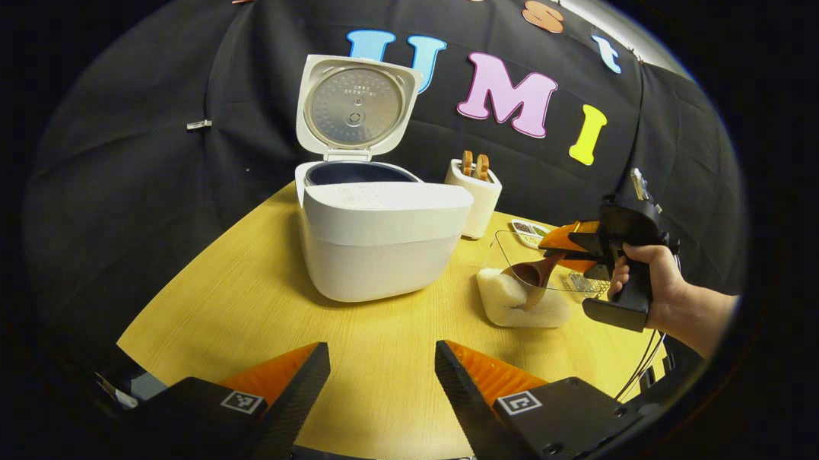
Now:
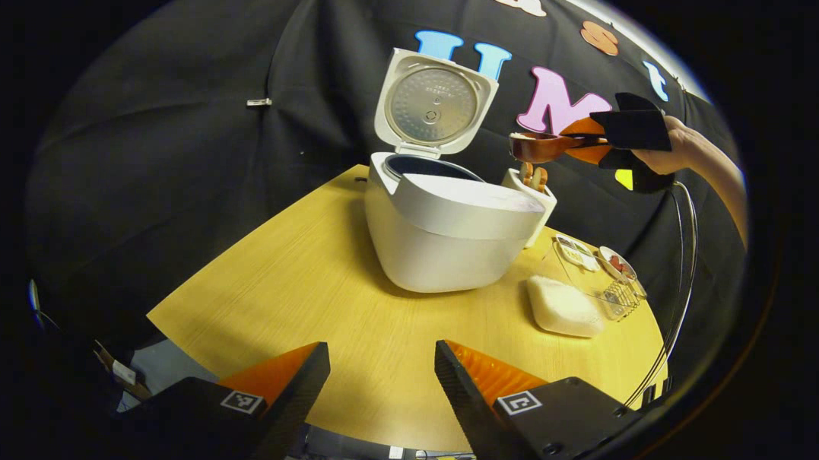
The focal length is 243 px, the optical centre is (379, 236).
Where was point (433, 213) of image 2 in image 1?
[341, 225]
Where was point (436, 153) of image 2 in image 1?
[366, 156]
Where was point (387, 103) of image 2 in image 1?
[306, 111]
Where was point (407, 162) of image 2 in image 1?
[332, 170]
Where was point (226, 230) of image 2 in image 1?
[186, 254]
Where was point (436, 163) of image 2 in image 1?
[366, 165]
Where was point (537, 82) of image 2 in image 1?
[475, 68]
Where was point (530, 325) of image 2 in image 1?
[483, 322]
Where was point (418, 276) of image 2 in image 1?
[344, 287]
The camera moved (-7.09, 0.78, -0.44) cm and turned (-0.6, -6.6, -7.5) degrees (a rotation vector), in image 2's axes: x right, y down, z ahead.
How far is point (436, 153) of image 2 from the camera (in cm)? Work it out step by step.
In image 1: (366, 156)
Lens distortion: too large to triangulate
Depth ≈ 49.6 cm
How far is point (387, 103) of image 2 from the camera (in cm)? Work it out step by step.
In image 1: (306, 111)
Lens distortion: too large to triangulate
Depth ≈ 40.4 cm
